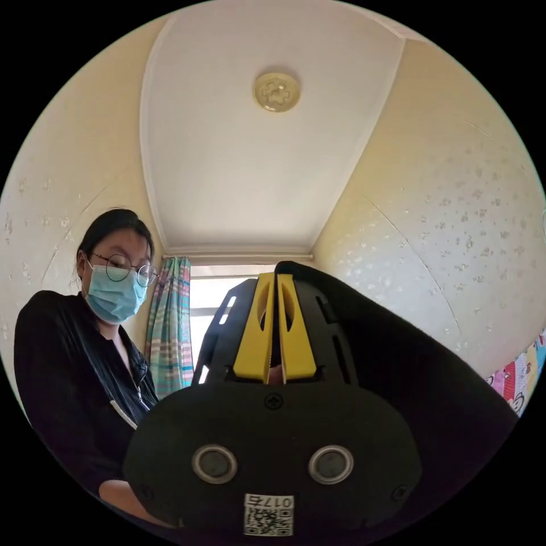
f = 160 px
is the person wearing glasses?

Yes, the person has glasses on.

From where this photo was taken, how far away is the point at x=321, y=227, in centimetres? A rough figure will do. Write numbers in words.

Two hundred four centimetres

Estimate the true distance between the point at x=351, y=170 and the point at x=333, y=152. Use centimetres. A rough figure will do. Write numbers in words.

Thirty centimetres

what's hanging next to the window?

A plaid curtain is hanging next to the window.

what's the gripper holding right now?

Nothing that I can see, the yellow jaws look closed and empty.

